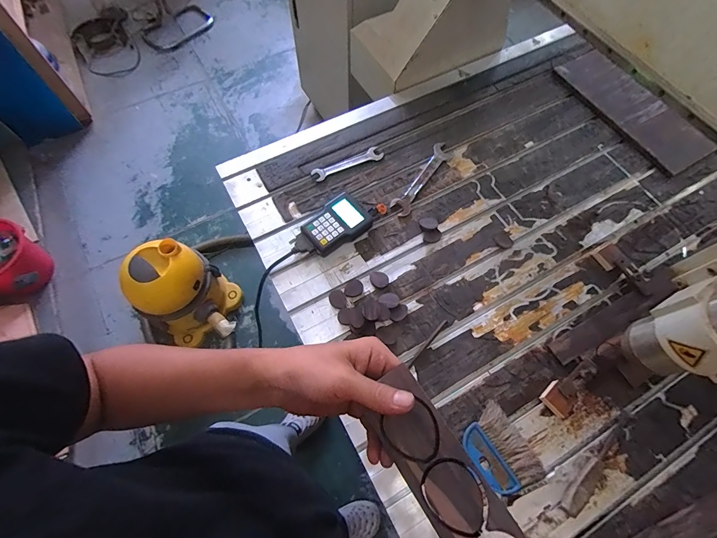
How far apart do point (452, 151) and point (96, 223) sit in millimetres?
1707

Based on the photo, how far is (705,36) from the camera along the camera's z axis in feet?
1.755

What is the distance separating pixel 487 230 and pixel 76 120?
7.584 feet

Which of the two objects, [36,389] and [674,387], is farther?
[674,387]

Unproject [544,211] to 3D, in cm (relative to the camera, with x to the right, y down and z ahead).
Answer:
(45.8, -14.1, 87.5)

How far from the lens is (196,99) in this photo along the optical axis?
205.1 cm

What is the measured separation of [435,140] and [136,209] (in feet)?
5.041

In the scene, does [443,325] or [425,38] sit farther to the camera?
[425,38]

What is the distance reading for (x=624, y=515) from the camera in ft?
2.037

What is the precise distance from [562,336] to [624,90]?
79.0cm

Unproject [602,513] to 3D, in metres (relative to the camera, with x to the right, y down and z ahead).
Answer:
(0.428, 0.429, 0.624)

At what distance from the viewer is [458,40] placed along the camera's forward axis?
1.007 m

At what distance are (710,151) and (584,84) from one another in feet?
1.204

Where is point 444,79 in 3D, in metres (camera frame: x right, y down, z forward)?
(0.256, -0.567, 1.065)

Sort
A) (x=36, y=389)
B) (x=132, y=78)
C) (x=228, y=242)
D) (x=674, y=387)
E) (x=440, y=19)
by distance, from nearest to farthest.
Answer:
(x=36, y=389) → (x=674, y=387) → (x=440, y=19) → (x=228, y=242) → (x=132, y=78)

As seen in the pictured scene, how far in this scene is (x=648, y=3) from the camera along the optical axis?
22.73 inches

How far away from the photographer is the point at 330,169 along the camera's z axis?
913 millimetres

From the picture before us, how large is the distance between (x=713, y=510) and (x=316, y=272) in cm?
84.1

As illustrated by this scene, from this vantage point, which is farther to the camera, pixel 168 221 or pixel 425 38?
pixel 168 221

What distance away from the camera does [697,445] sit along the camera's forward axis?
0.670 m

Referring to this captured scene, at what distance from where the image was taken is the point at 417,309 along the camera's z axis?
77.0 centimetres

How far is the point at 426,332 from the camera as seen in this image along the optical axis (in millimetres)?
749

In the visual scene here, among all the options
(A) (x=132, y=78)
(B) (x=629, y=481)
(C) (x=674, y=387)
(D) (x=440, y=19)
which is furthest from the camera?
(A) (x=132, y=78)
